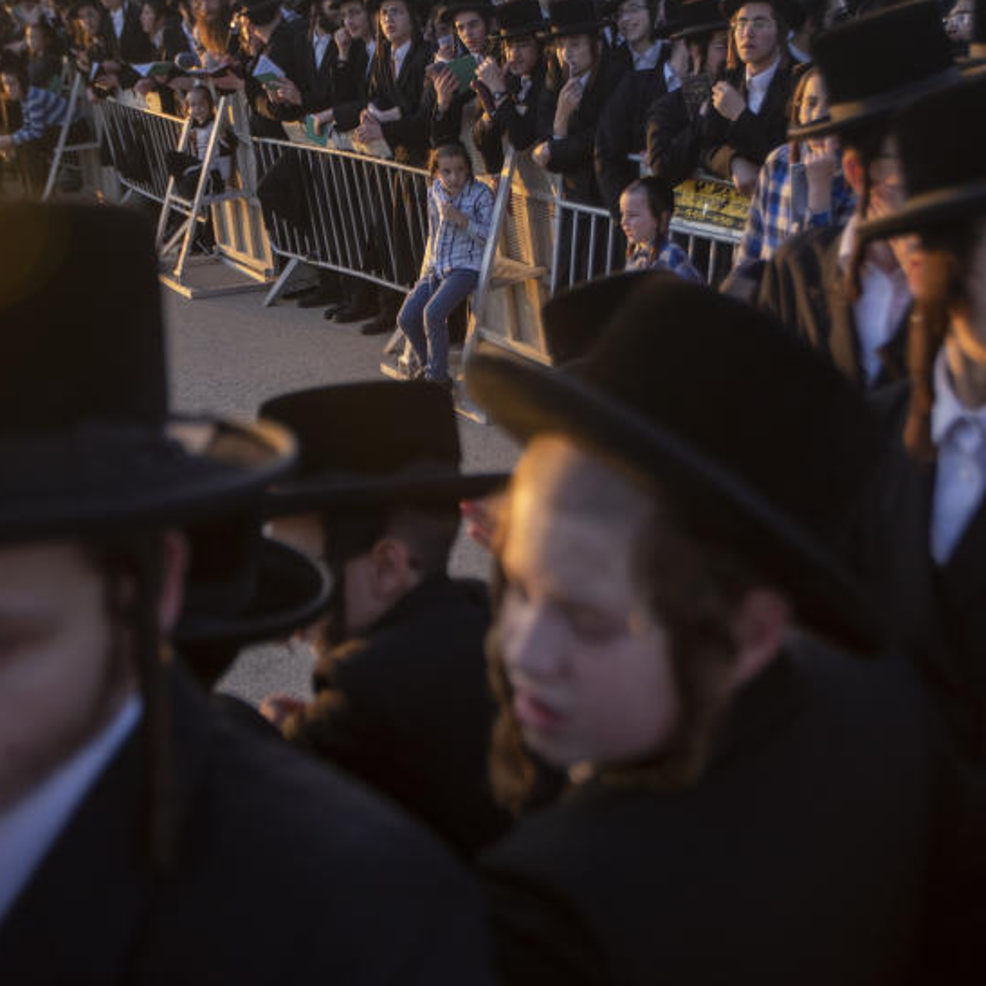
[request] What is the longest measurement of the hat brim seen at (680, 480)? I need it in millimeters.
[reply] About 321 mm.
[request] Measure longest side of the black fedora hat seen at (716, 435). I need it in millimeters.
[reply] Around 339 mm, longest side.
